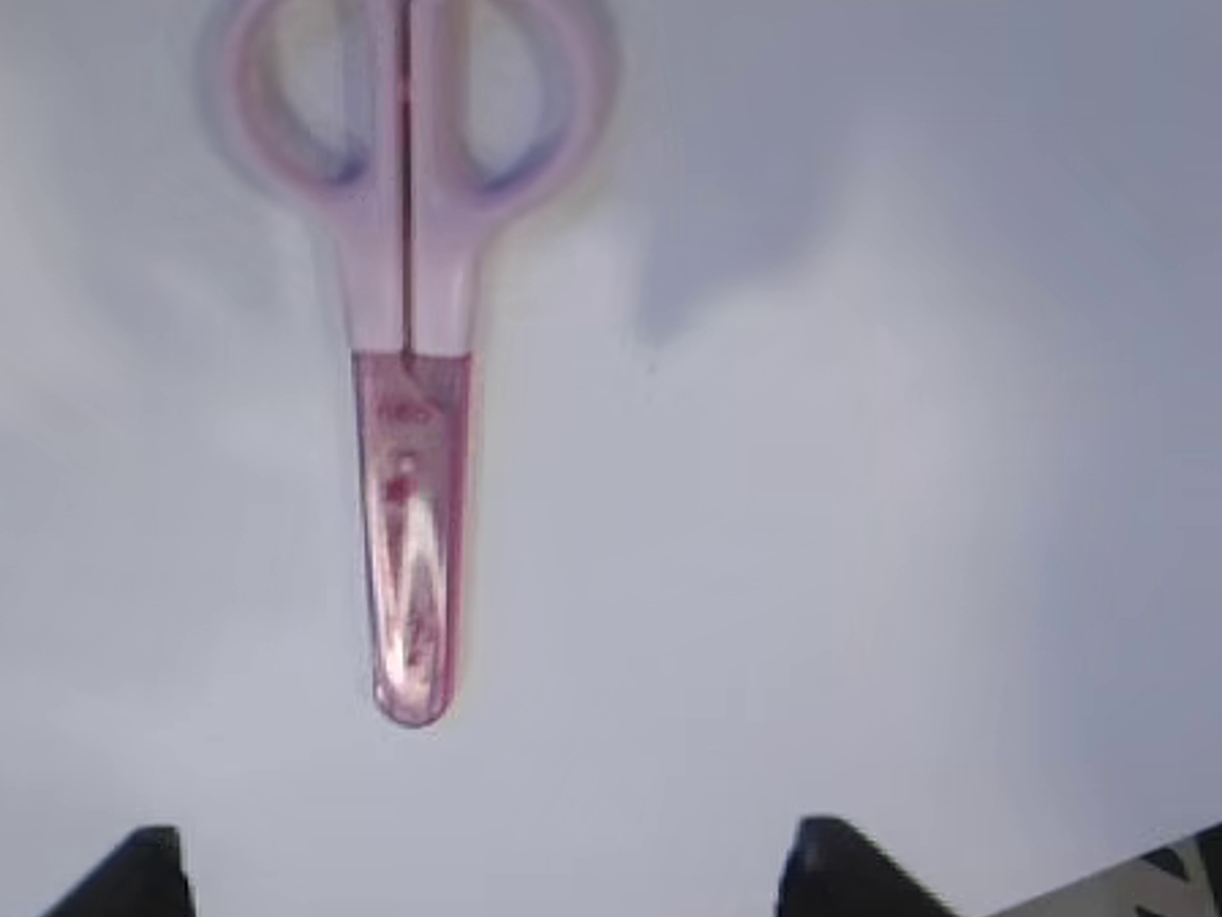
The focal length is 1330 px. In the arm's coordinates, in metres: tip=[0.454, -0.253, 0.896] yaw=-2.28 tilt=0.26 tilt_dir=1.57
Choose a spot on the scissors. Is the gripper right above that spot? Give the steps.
Scissors: at (404, 197)
Where the gripper would land: (597, 374)
Gap right in the image: about -0.029 m
Gap up in the image: about 0.026 m
Image right, in the arm's axes = (cos(yaw), sin(yaw)) = (cos(-2.28), sin(-2.28)) = (-0.651, -0.759)
Image up, in the arm's axes = (-sin(yaw), cos(yaw)) = (0.759, -0.651)
Move = gap right * image right + gap up * image up = -0.029 * (-0.651, -0.759) + 0.026 * (0.759, -0.651) = (0.039, 0.005) m
Goal = tip + move = (0.454, -0.253) + (0.039, 0.005) = (0.493, -0.248) m
Distance to move = sqrt(0.039^2 + 0.005^2) = 0.039 m
Lined up (within 0.02 m)? 0.039 >= 0.02, so no
